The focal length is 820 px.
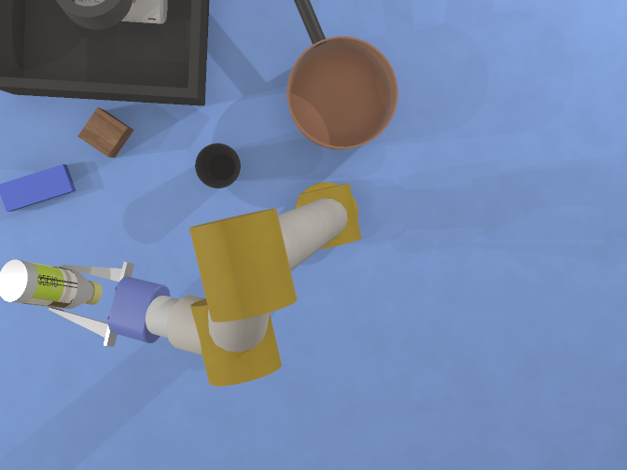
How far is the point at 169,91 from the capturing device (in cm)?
120.8

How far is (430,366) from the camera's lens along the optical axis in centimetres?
137.0

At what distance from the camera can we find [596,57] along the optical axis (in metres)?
1.348

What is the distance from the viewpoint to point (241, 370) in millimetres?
828

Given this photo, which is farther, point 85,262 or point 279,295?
point 85,262

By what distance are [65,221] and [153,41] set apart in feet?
1.056

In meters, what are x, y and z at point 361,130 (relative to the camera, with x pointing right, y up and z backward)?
(0.079, 0.172, -1.338)

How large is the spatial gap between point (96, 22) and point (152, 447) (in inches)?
26.83

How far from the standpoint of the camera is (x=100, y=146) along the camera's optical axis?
1.274 metres

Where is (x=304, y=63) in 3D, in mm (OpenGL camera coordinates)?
(-14, 278, -1328)

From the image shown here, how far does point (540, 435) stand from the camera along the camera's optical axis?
54.52 inches

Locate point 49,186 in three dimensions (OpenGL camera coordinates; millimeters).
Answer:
(-415, 76, -1306)

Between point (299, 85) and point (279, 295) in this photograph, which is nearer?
point (279, 295)

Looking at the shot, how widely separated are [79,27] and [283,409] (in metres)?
0.701

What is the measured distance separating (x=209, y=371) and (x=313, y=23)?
60.8cm

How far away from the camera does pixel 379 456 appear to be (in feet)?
4.516

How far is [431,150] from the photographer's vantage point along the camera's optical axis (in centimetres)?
134.8

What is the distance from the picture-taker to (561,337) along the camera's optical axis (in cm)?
137.5

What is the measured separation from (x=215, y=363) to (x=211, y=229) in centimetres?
19.5

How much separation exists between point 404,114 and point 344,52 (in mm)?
140
